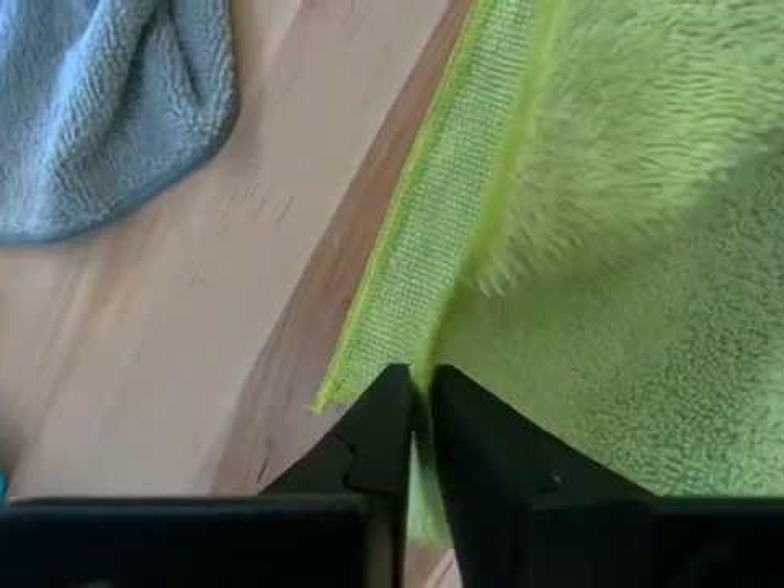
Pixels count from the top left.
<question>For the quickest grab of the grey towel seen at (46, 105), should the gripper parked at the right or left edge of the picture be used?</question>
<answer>Left</answer>
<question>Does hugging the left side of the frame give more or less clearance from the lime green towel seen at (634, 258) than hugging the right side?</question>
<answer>More</answer>
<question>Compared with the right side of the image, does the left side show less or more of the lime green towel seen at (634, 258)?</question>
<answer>Less</answer>
